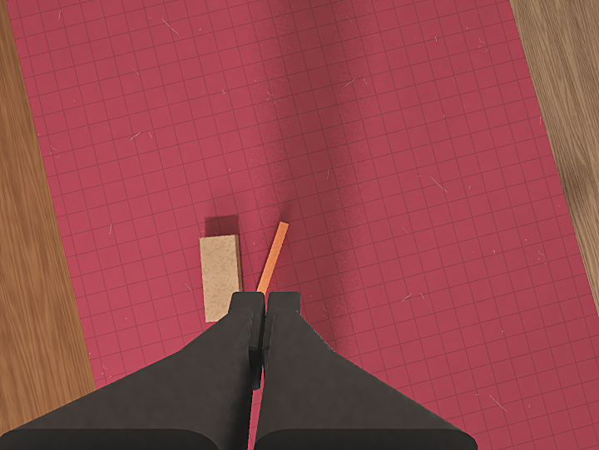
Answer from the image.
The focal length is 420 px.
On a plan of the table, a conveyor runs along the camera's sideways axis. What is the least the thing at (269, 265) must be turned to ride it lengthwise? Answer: Around 71 deg
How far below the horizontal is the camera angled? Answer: Around 88 deg
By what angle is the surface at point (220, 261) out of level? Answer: Around 0 deg
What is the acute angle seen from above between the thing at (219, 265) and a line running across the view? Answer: Around 85 deg
